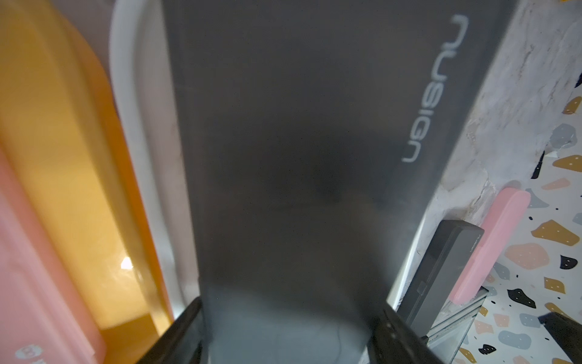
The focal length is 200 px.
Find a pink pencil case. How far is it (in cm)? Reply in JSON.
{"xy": [506, 213], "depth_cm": 32.4}
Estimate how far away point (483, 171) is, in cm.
28.3
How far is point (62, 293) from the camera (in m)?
0.126
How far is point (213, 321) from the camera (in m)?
0.080
